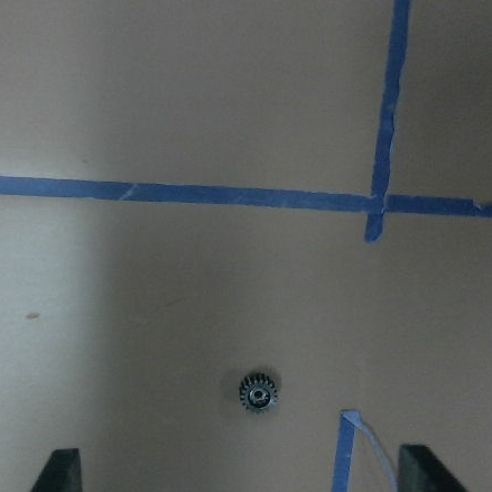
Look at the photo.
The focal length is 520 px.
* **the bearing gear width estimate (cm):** 2.3
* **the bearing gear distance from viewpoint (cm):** 31.0
